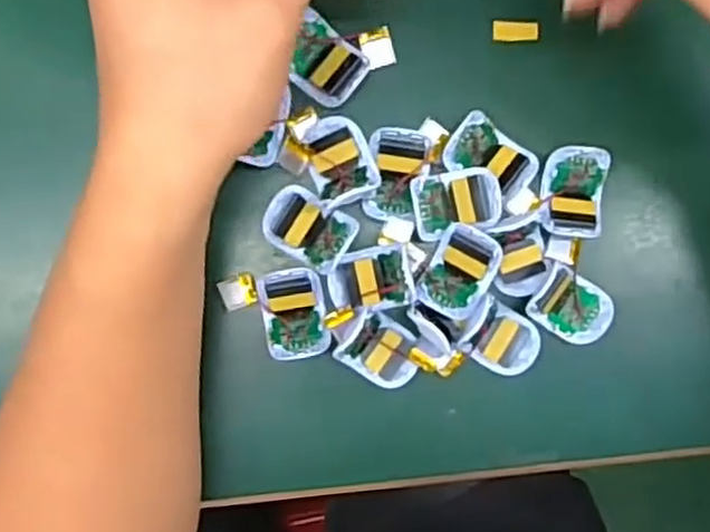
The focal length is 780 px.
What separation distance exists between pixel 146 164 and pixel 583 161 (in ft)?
0.676

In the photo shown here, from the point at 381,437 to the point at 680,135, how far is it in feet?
0.729

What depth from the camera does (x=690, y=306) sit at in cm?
40.9

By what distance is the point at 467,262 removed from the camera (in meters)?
0.372

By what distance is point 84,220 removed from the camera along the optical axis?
0.970 ft

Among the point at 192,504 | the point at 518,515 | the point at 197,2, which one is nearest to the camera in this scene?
the point at 197,2

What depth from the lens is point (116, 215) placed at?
0.939 feet

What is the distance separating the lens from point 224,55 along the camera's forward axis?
0.874 ft

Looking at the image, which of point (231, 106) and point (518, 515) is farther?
point (518, 515)

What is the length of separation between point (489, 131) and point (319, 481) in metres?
0.194

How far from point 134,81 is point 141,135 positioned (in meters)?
0.018

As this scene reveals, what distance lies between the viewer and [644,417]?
0.398 metres

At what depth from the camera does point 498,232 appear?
1.190 feet

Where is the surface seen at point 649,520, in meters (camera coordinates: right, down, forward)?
(0.491, 0.423, 1.244)

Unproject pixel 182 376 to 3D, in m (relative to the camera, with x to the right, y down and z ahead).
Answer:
(-0.071, 0.046, 0.323)

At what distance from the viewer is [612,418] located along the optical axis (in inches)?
15.76

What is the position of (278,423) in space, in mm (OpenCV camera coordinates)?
(-40, 82, 400)

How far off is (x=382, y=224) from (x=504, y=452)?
0.134m

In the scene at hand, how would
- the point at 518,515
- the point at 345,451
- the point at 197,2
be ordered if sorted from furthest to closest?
the point at 518,515 > the point at 345,451 > the point at 197,2

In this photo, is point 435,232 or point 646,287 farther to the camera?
point 646,287

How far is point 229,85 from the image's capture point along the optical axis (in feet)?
0.885

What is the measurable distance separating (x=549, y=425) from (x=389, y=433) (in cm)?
8.5

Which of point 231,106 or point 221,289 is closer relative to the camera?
point 231,106
